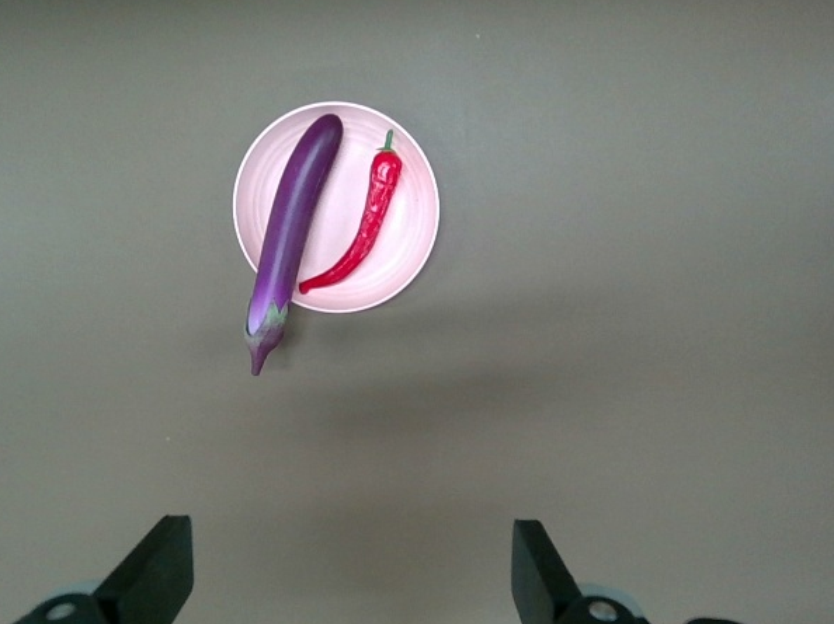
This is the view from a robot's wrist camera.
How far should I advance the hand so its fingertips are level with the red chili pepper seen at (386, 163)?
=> 36.3 cm
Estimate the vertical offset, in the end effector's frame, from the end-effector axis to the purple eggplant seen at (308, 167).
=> Up 17.5 cm
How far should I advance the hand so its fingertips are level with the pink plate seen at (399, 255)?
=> 38.6 cm
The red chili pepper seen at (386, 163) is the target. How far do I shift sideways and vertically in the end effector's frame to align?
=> Right 0.7 cm, up 18.2 cm
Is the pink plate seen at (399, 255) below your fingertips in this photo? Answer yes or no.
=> No
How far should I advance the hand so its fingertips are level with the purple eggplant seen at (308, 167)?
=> 34.5 cm
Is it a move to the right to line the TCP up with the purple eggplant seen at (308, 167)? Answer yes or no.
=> No
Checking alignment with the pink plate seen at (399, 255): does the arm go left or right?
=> Right
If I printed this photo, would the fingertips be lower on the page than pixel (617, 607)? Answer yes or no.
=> No
